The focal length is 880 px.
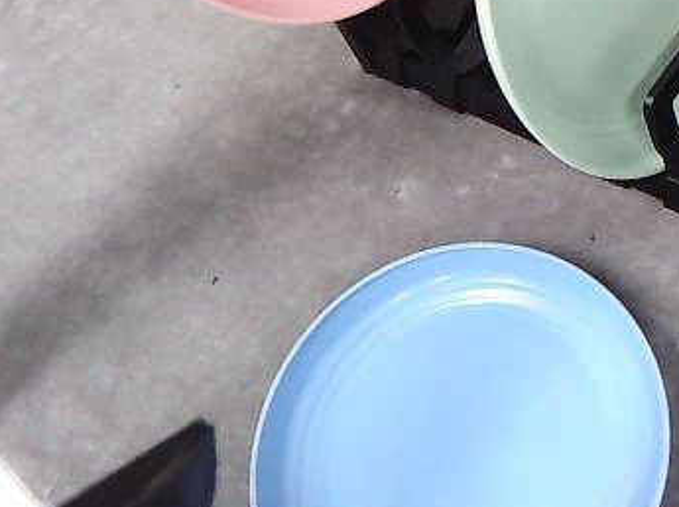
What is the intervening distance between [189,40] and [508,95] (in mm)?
374

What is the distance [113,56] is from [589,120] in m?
0.426

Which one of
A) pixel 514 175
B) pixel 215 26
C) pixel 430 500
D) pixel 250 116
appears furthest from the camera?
pixel 215 26

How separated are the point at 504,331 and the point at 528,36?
14.4 cm

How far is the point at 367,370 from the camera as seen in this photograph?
45.5 cm

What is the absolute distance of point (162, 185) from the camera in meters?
0.610

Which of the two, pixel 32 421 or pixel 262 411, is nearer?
pixel 262 411

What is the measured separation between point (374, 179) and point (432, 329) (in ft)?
0.394

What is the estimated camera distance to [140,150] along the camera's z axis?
0.638 meters

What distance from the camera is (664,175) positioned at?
421 millimetres

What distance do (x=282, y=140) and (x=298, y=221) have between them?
0.069 meters

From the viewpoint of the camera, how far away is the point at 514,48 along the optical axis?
0.368 m

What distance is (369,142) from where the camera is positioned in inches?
21.68

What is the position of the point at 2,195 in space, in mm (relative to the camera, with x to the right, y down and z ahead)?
(-239, -42, 676)

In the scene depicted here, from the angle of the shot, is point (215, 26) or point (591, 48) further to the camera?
point (215, 26)

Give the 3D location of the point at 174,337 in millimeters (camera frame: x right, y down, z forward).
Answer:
(-96, 49, 538)

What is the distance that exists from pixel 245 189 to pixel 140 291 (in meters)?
0.089

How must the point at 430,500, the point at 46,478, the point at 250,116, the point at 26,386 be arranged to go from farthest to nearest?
the point at 250,116 → the point at 26,386 → the point at 46,478 → the point at 430,500

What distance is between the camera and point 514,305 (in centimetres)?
43.4

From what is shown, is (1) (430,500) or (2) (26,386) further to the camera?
(2) (26,386)

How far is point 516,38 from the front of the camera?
1.214 ft

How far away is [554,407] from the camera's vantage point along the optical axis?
0.403 m

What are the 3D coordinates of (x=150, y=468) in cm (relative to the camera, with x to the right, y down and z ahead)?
(-2.2, 2.6, 11.0)
